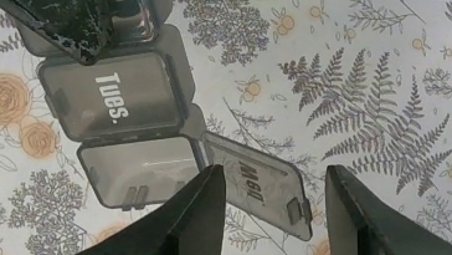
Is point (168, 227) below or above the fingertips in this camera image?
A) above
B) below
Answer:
B
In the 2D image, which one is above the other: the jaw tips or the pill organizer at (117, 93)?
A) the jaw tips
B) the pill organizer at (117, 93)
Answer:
B
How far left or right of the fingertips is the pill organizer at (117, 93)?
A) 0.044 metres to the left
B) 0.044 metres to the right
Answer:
A
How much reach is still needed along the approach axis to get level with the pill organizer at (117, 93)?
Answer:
0.013 metres
